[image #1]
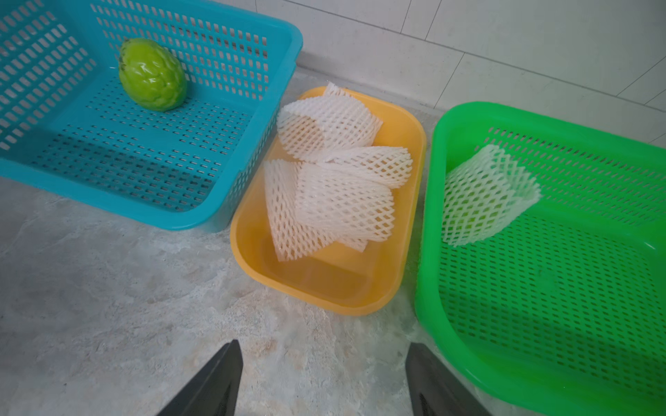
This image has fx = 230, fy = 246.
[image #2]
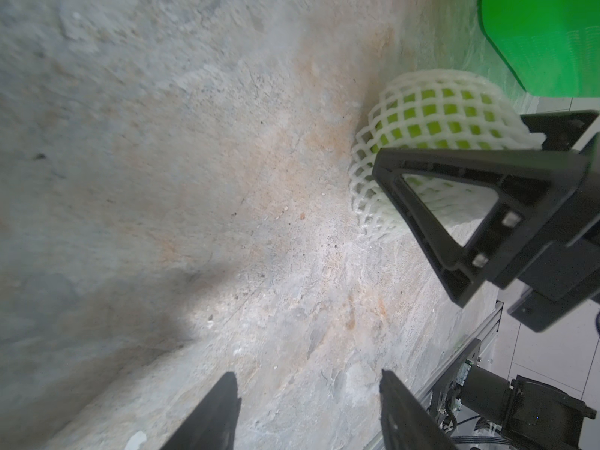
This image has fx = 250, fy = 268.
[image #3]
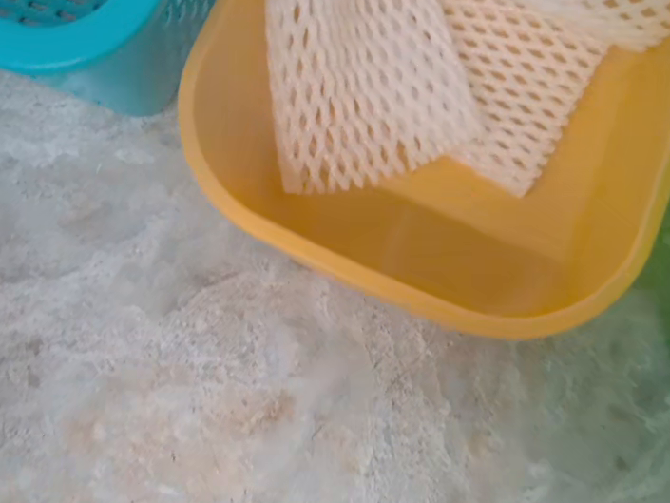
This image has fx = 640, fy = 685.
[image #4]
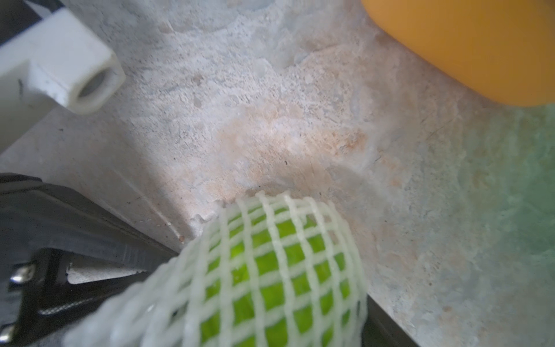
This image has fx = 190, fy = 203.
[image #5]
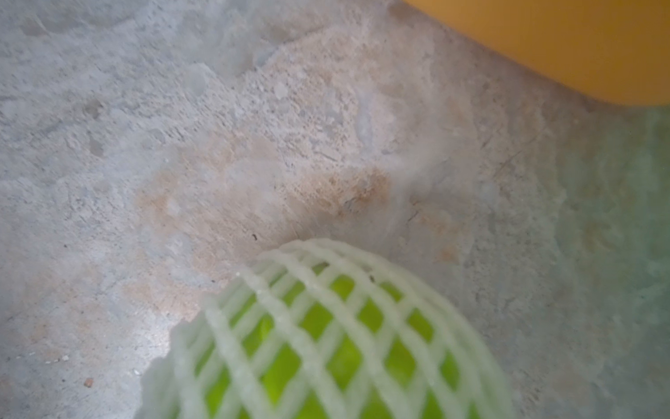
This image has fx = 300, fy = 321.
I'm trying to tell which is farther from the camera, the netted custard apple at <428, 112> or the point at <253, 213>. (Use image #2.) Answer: As for the netted custard apple at <428, 112> and the point at <253, 213>, the farther away is the netted custard apple at <428, 112>.
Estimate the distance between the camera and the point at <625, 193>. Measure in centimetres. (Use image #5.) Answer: Looking through the camera, the point at <625, 193> is about 11.4 cm away.
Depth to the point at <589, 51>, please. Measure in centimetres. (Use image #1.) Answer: In camera coordinates, the point at <589, 51> has a depth of 29.7 cm.
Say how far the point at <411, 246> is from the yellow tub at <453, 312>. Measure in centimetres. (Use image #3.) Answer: The actual distance between the point at <411, 246> and the yellow tub at <453, 312> is close to 7.1 cm.
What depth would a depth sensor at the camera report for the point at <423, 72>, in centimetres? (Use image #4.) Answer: The z-distance from the camera to the point at <423, 72> is 12.0 cm.
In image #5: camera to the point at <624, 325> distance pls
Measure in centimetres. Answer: The camera sees the point at <624, 325> at a depth of 11.2 cm.
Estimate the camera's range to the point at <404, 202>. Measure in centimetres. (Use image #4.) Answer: The point at <404, 202> sits 12.4 cm from the camera.
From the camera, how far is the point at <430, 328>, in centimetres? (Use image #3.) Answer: The distance between the lens and the point at <430, 328> is 26.1 cm.
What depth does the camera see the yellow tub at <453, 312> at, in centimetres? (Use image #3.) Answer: Relative to the camera, the yellow tub at <453, 312> sits at a depth of 19.6 cm.
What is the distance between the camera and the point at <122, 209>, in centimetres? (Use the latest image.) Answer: From the lens, the point at <122, 209> is about 10.8 cm away.
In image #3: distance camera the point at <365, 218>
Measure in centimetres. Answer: The range from the camera to the point at <365, 218> is 26.8 cm.
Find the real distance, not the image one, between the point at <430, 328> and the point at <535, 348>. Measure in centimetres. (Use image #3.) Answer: A straight line from the point at <430, 328> to the point at <535, 348> would be 4.3 cm long.
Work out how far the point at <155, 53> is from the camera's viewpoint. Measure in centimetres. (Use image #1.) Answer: In camera coordinates, the point at <155, 53> has a depth of 29.0 cm.
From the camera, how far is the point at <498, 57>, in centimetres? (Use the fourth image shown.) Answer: Looking through the camera, the point at <498, 57> is about 8.6 cm away.
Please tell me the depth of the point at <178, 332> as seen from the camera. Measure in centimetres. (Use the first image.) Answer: The distance between the camera and the point at <178, 332> comes out to 23.9 cm.
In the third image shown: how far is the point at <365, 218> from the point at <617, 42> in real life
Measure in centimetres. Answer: Straight-line distance, the point at <617, 42> to the point at <365, 218>: 12.0 cm.
